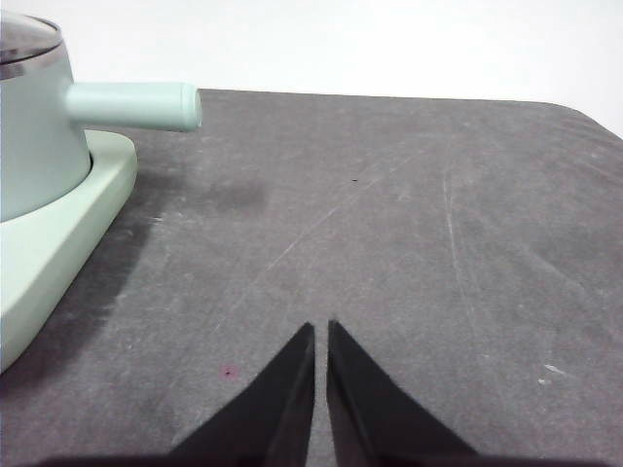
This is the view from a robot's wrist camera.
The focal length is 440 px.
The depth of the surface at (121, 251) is 33.6 centimeters.
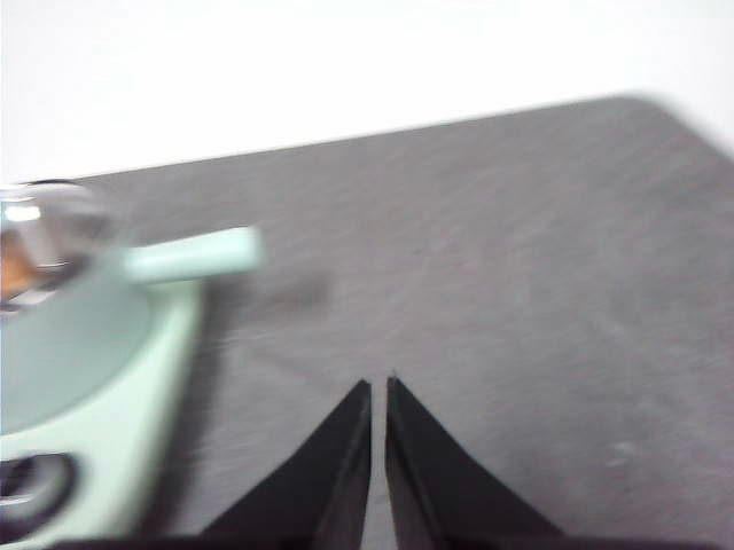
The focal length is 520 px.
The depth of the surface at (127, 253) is 33.7 centimeters.
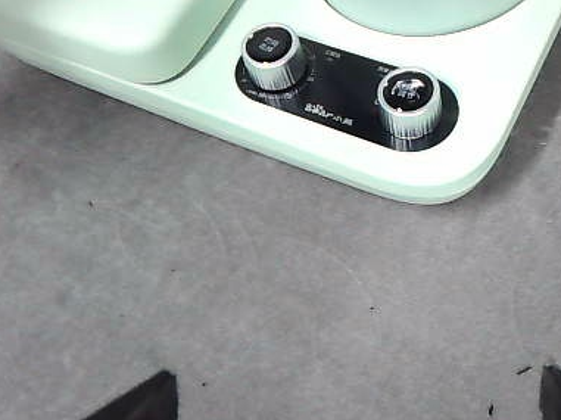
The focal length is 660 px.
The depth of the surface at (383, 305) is 36.7 centimeters.
